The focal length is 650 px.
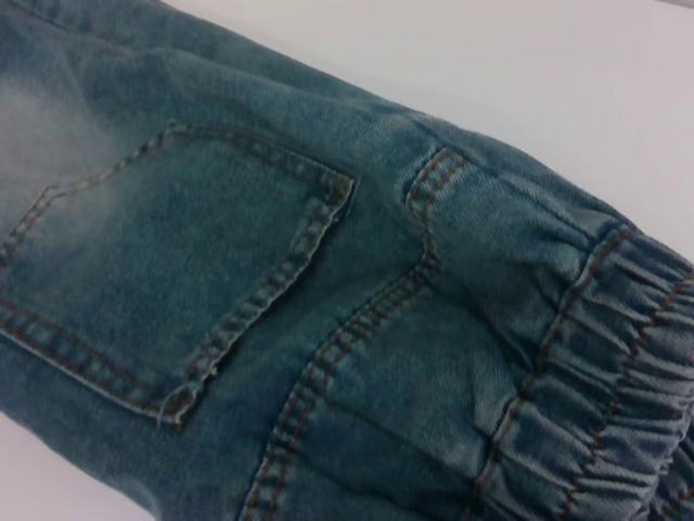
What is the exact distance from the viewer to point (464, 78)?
300 mm

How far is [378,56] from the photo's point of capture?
0.312 metres

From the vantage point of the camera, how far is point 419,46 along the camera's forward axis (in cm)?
31.2

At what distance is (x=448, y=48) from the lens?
309 mm

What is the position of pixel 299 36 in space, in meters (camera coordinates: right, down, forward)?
(-0.027, -0.110, 0.323)

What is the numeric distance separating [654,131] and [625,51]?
4.5 cm

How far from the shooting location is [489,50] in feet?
1.004

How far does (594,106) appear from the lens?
0.933ft

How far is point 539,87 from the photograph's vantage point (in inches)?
11.55

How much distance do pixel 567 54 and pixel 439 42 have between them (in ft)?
0.191

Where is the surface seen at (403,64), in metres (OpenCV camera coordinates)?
(0.023, -0.092, 0.308)

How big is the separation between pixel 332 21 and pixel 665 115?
159 millimetres

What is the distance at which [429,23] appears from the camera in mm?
317

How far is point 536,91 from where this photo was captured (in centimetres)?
29.3

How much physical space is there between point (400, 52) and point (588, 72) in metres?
0.085

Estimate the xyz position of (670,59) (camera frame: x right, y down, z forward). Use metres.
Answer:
(0.138, -0.088, 0.289)

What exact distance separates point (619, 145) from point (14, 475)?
0.261 metres
